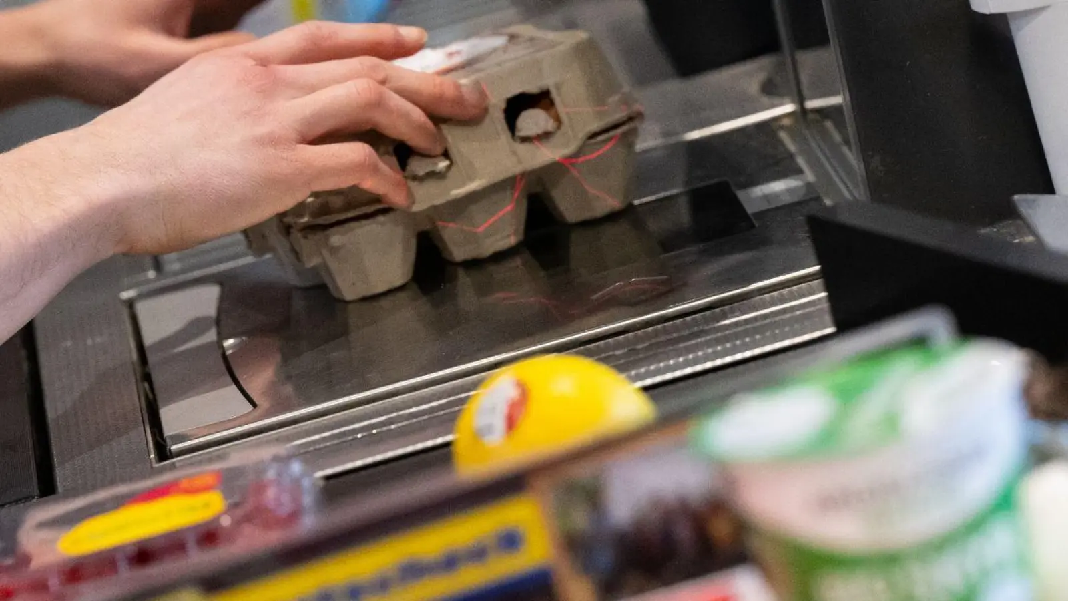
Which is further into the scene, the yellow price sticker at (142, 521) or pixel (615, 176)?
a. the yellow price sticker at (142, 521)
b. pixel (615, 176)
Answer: b. pixel (615, 176)
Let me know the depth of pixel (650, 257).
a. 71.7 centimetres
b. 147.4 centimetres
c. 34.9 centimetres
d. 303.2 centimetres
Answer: a. 71.7 centimetres
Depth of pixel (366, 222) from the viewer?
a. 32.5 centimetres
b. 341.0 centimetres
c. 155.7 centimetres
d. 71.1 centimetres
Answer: d. 71.1 centimetres
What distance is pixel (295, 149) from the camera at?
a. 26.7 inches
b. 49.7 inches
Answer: a. 26.7 inches
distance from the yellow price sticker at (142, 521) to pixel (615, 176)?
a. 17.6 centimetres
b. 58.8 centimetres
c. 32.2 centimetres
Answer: c. 32.2 centimetres
